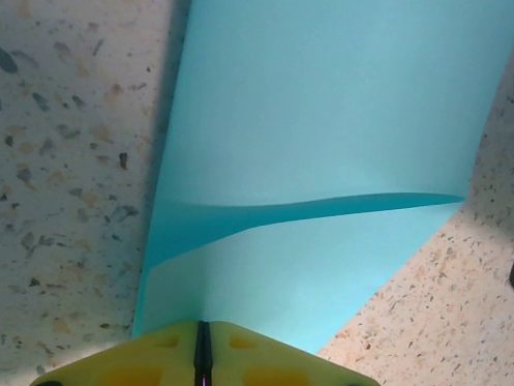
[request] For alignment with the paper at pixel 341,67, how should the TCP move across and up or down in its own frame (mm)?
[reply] It's 35 mm to the right and 54 mm up in the gripper's frame.
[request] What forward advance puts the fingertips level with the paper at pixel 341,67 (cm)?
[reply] 4.0 cm forward.
